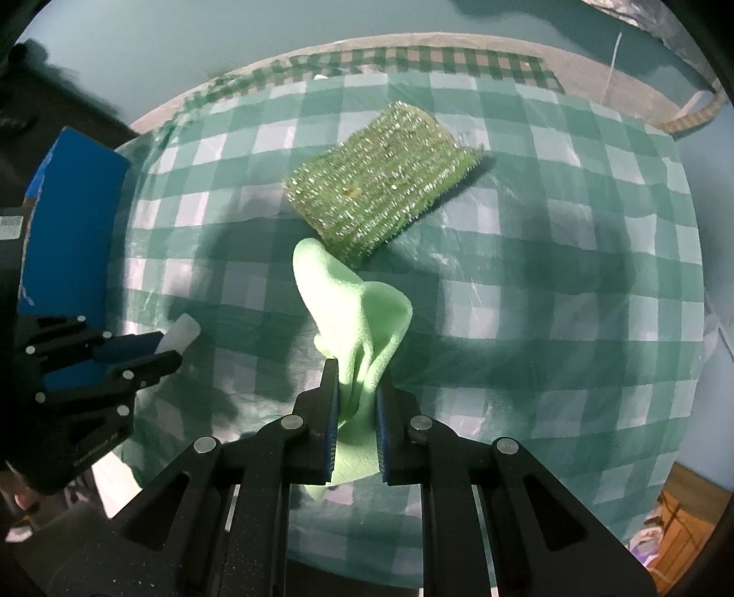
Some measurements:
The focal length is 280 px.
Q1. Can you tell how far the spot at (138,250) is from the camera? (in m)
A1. 0.210 meters

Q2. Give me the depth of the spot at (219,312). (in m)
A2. 0.180 meters

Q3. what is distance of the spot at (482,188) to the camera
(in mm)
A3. 149 millimeters

